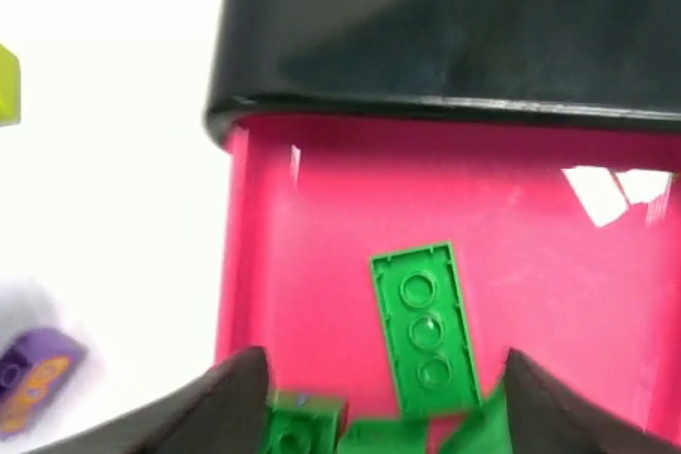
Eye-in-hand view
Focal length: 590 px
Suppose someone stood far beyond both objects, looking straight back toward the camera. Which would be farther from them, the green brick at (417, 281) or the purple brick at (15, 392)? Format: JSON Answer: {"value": "the green brick"}
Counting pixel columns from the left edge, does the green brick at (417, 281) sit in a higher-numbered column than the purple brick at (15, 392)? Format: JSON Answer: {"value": "yes"}
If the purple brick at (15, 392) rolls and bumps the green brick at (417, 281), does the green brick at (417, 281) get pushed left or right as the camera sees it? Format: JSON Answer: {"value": "right"}
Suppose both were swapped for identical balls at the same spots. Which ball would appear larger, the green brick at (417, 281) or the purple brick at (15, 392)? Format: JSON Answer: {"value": "the green brick"}
